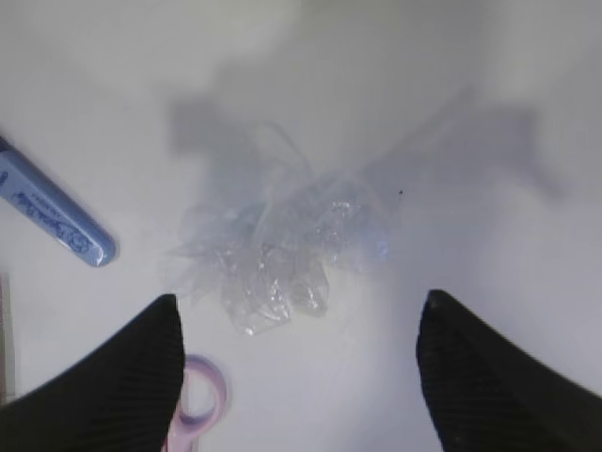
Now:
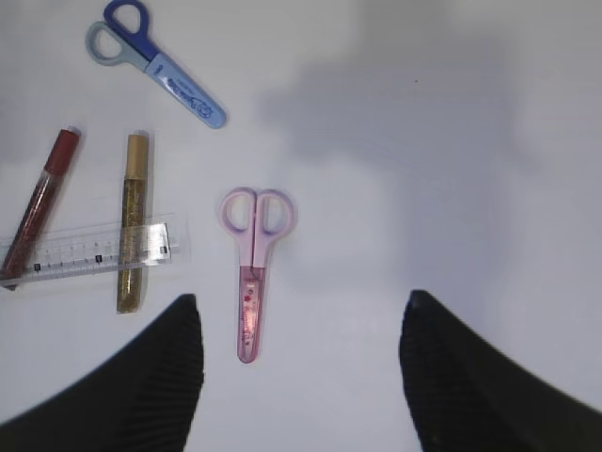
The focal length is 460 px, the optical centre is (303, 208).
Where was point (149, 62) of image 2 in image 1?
out of view
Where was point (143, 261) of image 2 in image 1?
out of view
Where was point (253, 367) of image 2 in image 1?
out of view
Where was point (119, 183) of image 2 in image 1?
out of view
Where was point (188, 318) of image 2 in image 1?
on the gripper
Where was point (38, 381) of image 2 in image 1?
out of view
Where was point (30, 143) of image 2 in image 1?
out of view
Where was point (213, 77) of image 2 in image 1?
[91, 186]
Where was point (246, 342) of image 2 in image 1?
out of view
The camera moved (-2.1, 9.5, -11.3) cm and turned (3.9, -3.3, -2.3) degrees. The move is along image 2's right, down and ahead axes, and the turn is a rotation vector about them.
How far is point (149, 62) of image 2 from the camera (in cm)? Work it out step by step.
Match in image 1: out of view, so can't triangulate
Depth by eye ≈ 33.4 cm
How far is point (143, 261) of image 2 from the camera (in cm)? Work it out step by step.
Match in image 1: out of view, so can't triangulate
Depth by eye ≈ 33.1 cm
